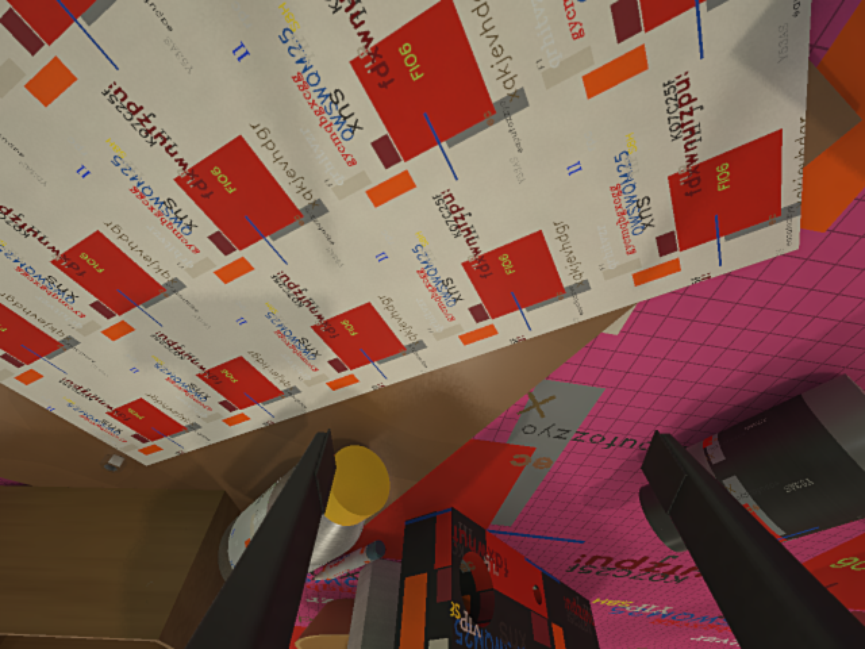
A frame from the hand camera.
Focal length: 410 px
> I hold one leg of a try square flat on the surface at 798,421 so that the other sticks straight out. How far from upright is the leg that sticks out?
79°
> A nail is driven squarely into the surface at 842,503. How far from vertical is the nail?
22°
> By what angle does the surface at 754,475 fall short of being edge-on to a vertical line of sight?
20°
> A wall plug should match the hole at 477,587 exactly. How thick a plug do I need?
35mm
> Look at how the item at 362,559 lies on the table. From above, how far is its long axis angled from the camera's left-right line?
49°
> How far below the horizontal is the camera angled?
49°
